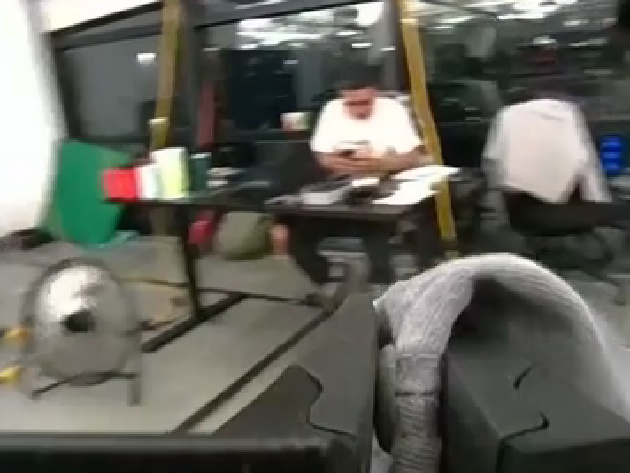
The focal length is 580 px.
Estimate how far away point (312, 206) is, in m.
2.25
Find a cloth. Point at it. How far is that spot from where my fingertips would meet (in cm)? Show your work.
Where the fingertips would meet: pixel (396, 321), depth ≈ 11.0 cm
Cloth: pixel (540, 153), depth ≈ 324.8 cm
Ahead = object depth - fingertip depth = 324.8 - 11.0 = 313.8 cm
Right of the fingertips ≈ 110.7 cm
Down from the fingertips ≈ -40.6 cm
Straight-line distance = √(ahead² + right² + down²) = √(313.8² + 110.7² + (-40.6)²) = 335.2 cm
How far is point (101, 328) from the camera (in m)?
2.55
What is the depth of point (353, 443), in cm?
6.1
